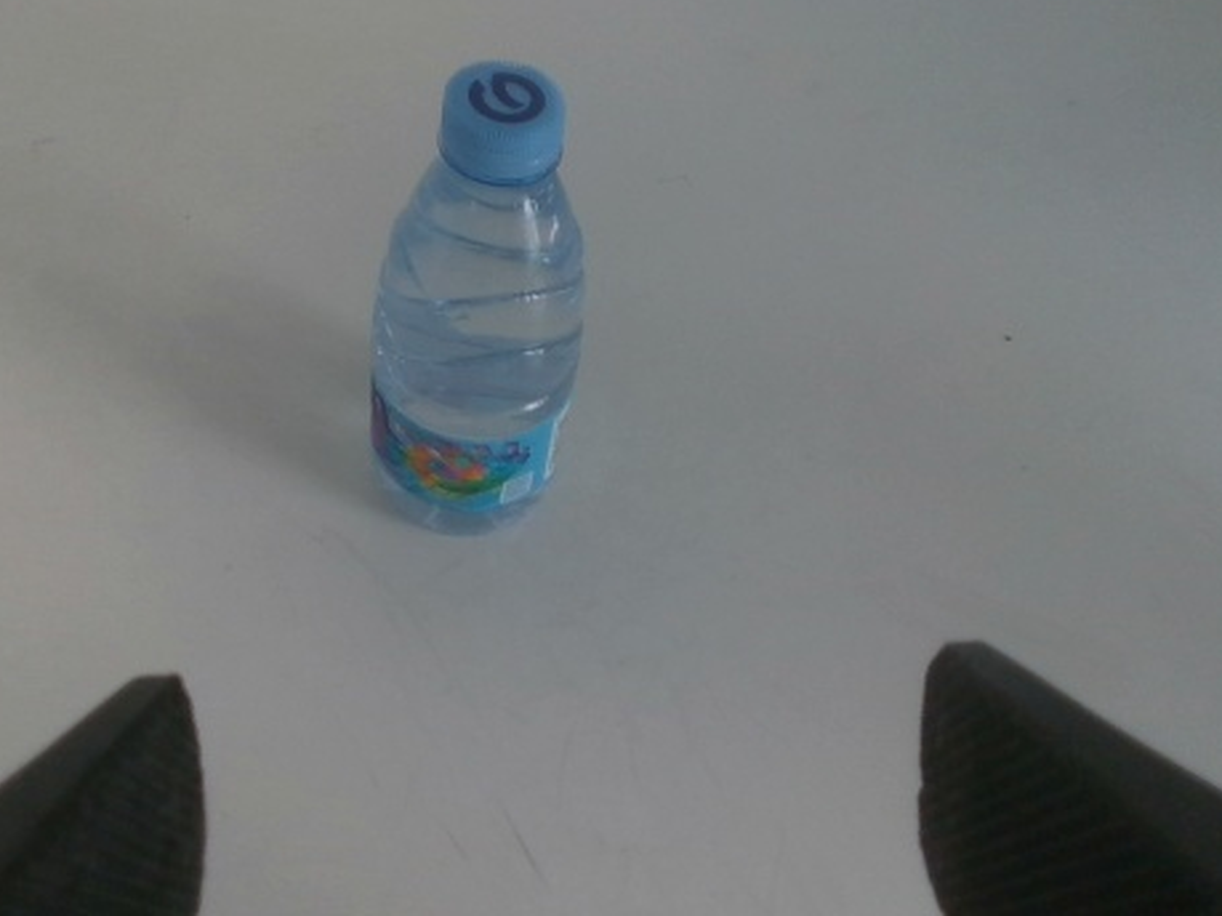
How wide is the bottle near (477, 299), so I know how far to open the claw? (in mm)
59 mm.

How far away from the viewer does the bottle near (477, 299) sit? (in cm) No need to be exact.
32 cm.

